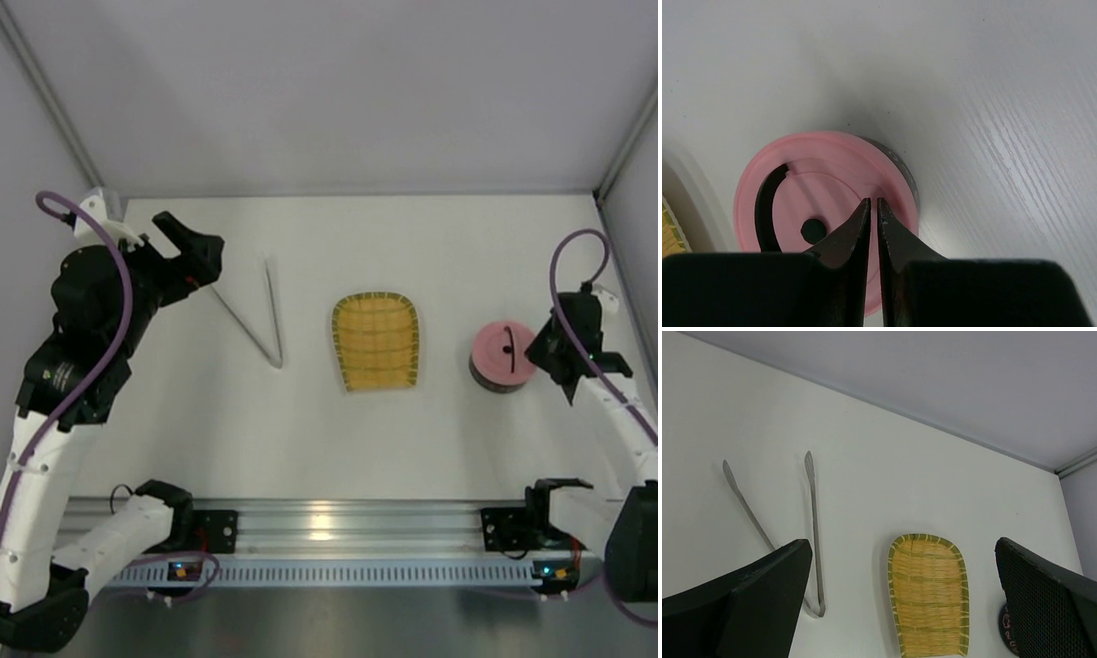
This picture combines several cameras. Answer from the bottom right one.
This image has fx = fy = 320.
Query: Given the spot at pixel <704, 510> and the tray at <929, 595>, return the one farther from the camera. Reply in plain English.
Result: I think the tray at <929, 595>.
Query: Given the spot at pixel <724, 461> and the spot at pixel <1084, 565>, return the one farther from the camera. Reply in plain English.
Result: I think the spot at pixel <1084, 565>.
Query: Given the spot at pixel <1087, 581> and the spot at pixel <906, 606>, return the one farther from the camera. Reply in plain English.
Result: I think the spot at pixel <906, 606>.
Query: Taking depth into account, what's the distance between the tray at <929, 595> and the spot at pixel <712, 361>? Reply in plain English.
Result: About 0.571 m.
